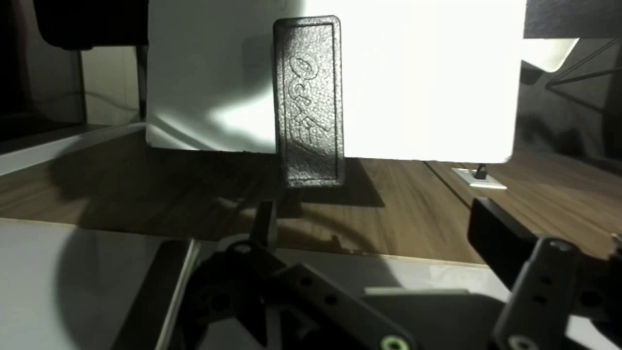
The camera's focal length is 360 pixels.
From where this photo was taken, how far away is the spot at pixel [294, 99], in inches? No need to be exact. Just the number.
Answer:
11
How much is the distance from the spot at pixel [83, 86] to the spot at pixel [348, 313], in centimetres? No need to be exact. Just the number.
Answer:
162
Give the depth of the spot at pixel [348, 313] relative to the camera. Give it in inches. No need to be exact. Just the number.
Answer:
3
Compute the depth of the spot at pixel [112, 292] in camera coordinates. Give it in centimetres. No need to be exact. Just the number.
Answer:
38
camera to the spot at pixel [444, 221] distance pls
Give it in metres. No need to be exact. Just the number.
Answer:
0.61
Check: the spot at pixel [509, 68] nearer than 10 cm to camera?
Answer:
No.
